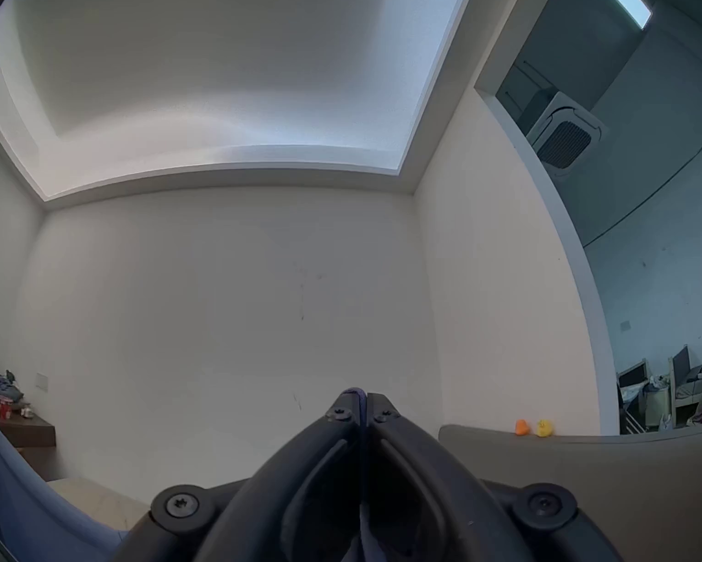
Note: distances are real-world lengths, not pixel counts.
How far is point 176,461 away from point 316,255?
1.251m

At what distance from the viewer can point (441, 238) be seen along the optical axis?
47.49 inches

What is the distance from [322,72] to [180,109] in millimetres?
878

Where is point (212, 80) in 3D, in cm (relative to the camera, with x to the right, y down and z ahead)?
(-76.1, -108.2, 100.6)

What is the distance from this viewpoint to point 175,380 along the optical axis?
97.1 cm

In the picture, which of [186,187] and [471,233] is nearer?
[471,233]

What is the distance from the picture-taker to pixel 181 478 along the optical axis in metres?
0.761

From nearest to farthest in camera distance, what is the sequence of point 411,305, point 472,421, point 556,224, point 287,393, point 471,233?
1. point 556,224
2. point 472,421
3. point 471,233
4. point 287,393
5. point 411,305

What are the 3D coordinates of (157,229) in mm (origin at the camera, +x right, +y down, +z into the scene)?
(-1194, -320, 1307)

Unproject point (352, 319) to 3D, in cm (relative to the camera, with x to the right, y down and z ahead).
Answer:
(0.5, 18.7, 124.7)

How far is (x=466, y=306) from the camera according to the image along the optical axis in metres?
0.965

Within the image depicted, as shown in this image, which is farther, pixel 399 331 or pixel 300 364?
pixel 399 331

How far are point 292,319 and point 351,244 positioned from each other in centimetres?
53.5

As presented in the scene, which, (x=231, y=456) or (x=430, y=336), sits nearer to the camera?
(x=231, y=456)

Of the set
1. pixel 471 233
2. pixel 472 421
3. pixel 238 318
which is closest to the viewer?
pixel 472 421

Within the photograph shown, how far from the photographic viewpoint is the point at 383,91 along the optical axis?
3.717 feet

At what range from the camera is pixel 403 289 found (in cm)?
135.8

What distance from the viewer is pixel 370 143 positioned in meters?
1.464

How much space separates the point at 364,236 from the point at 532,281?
3.280 ft

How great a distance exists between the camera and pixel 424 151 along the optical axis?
1.219 metres

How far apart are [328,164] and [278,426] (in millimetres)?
1375

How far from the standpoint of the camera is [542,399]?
1.662ft

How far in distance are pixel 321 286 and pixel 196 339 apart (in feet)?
2.227
